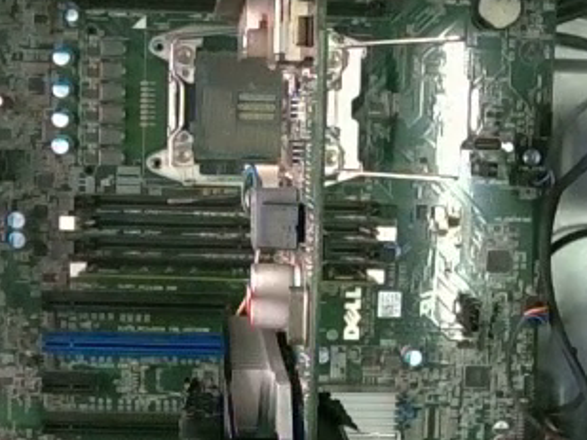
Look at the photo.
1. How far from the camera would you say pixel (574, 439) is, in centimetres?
38.7 cm
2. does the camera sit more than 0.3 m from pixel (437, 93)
yes
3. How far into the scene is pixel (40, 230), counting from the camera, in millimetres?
352 mm
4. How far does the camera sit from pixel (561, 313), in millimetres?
397 mm
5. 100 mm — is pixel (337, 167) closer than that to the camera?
no
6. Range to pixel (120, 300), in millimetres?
358 mm
